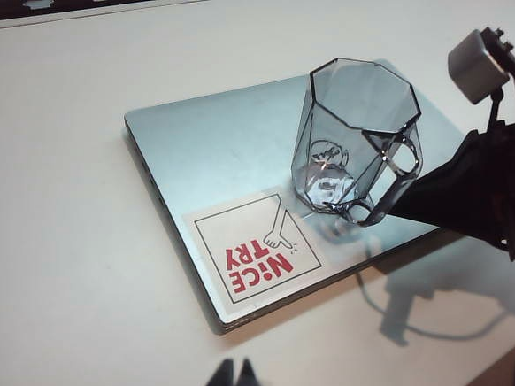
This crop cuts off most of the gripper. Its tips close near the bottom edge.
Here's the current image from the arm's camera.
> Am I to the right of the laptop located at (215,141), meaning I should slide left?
yep
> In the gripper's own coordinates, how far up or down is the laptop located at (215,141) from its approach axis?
down: 43 millimeters
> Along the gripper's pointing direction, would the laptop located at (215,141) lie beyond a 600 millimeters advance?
nope
